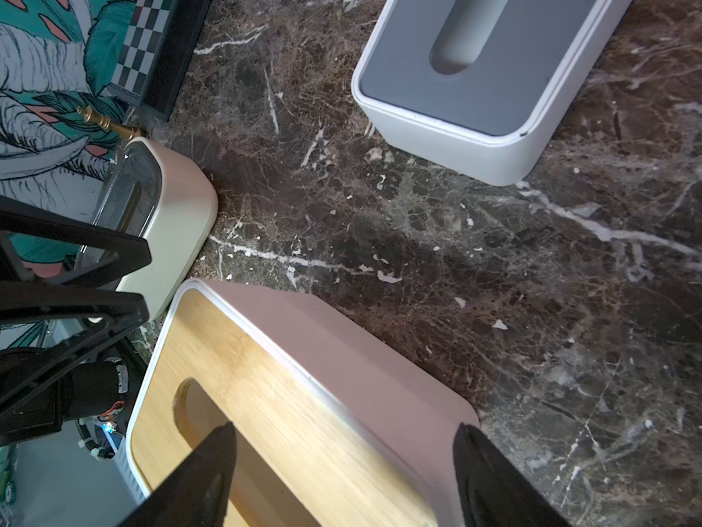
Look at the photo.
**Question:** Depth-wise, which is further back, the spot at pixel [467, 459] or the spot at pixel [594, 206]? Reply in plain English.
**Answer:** The spot at pixel [594, 206] is farther.

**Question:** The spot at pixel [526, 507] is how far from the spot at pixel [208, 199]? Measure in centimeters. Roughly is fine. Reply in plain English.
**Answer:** About 35 centimeters.

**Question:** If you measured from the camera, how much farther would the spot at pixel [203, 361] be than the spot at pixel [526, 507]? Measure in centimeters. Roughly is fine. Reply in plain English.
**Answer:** About 10 centimeters further away.

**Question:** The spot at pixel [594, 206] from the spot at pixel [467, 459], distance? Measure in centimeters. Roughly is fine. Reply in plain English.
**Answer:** Roughly 18 centimeters in a straight line.

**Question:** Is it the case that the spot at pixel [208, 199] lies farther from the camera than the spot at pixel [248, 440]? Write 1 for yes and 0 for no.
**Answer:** 1

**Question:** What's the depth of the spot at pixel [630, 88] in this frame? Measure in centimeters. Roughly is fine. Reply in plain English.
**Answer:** It's about 19 centimeters away.

